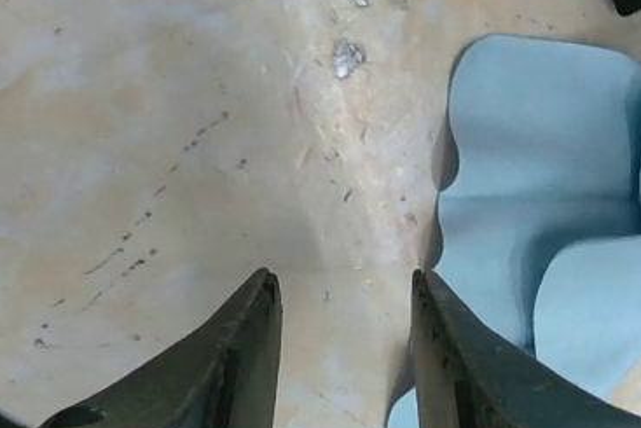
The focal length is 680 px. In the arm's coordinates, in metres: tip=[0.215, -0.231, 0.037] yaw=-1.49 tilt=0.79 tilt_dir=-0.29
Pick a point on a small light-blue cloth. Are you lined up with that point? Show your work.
Small light-blue cloth: pixel (584, 210)
Going straight down, the gripper lands at: (311, 263)
Gap right in the picture ≈ 0.084 m
Gap up in the picture ≈ 0.008 m
Picture right, in the arm's axes = (cos(yaw), sin(yaw)) = (cos(-1.49), sin(-1.49)) = (0.081, -0.997)
Picture up, in the arm's axes = (-sin(yaw), cos(yaw)) = (0.997, 0.081)
Move = gap right · picture right + gap up · picture up = 0.084 · (0.081, -0.997) + 0.008 · (0.997, 0.081) = (0.015, -0.083) m
Goal = tip + move = (0.215, -0.231) + (0.015, -0.083) = (0.230, -0.314) m
Distance to move = √(0.015² + (-0.083)²) = 0.084 m
Lined up (within 0.02 m)? 0.084 ≥ 0.02, so no
